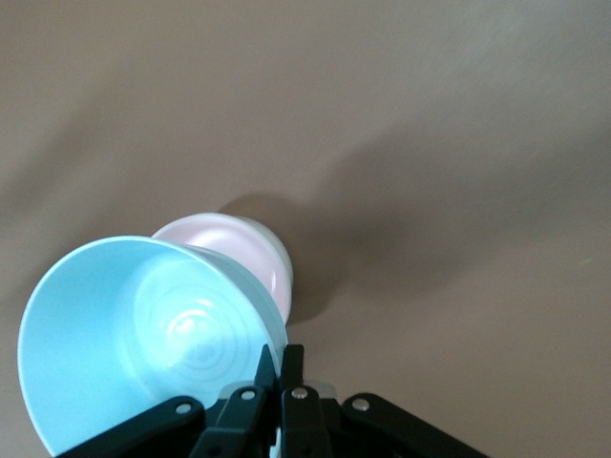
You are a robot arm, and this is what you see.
how far away is the pink bowl @ <243, 250> from the camera in this shot
Answer in meters. Roughly is fine. Number only.
0.27

The point at <19, 156> vs the point at <410, 350>: is the first one farther from the camera?
Yes.

So how far is the white bowl @ <286, 277> from the pink bowl @ <243, 250>, in meters? Roughly is fine. Number only.
0.04

Roughly how far is the point at <337, 186> from the point at <144, 442> in the actual scene, in meters? Roughly is fine. Number only.
0.22

What depth would a depth sensor at the camera report for the white bowl @ <286, 277>, in meters? Roughly is fine. Number only.
0.28

As seen in the photo, which lies farther from the camera: the point at <144, 442> or the point at <200, 194>?
point at <200, 194>

